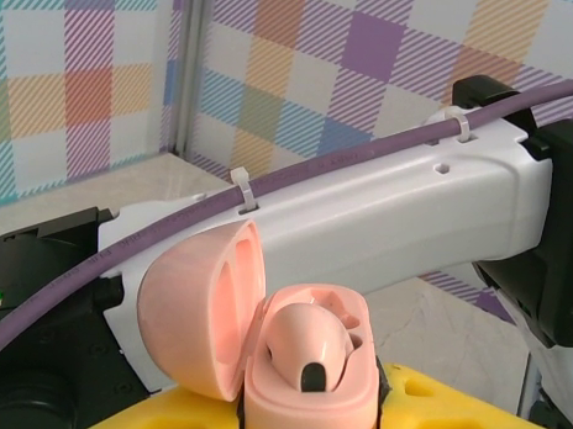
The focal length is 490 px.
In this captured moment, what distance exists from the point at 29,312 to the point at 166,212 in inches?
2.44

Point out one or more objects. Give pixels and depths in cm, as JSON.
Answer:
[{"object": "seated earbud", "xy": [309, 348], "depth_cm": 6.7}, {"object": "pink charging case", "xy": [305, 417], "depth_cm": 6.2}, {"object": "case lid", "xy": [198, 311], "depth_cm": 6.4}]

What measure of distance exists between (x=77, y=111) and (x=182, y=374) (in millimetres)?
797

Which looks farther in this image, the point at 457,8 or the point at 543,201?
the point at 457,8

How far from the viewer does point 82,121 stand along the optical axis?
0.79 m

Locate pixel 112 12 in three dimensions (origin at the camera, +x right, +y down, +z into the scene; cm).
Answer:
(-26.7, -31.2, 75.5)

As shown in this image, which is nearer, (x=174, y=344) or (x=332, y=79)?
(x=174, y=344)

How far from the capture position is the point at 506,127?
0.658ft

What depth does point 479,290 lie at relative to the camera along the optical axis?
2.584 feet

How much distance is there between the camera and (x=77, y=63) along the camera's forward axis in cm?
73.8

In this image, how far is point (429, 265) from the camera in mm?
205

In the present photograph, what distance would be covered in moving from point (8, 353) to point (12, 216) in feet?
1.94

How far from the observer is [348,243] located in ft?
0.61

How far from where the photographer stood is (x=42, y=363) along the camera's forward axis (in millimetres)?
165

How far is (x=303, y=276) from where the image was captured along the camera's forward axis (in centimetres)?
18.8

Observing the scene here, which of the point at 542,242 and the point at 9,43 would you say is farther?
the point at 9,43

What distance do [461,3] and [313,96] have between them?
0.28 meters

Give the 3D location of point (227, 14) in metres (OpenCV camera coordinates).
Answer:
(-0.104, -0.359, 0.870)
